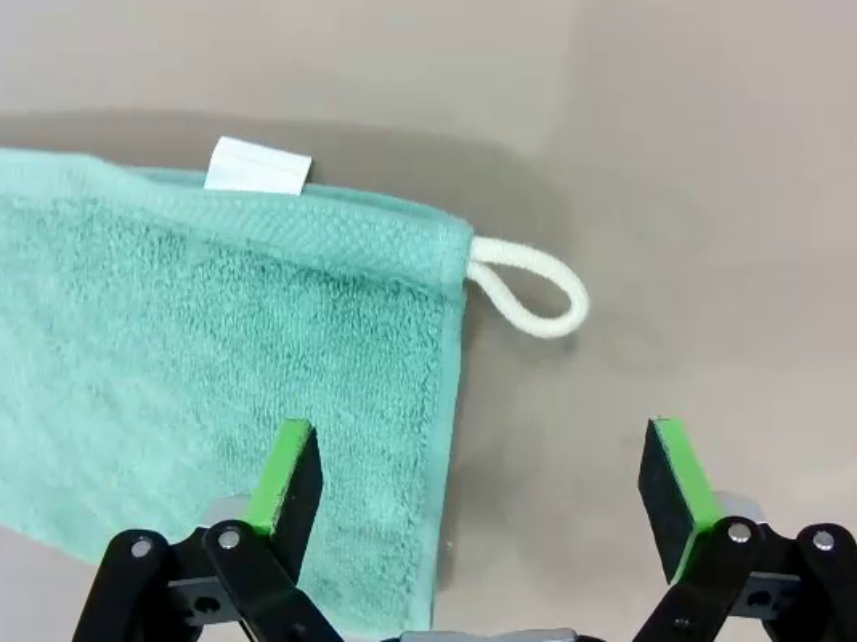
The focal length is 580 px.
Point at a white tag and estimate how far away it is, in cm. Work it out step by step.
Pixel: (259, 166)
Edge pixels: (253, 191), (264, 147)
Span in pixels = √((264 − 253)² + (191 − 147)²) = 45 px
Actual span ≈ 1.3 cm
Depth = focal length × actual span ÷ span in pixels = 580 × 1.3 ÷ 45 = 16.8 cm
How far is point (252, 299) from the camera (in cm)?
17.0
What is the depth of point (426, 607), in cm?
20.1
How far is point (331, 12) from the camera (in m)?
0.15
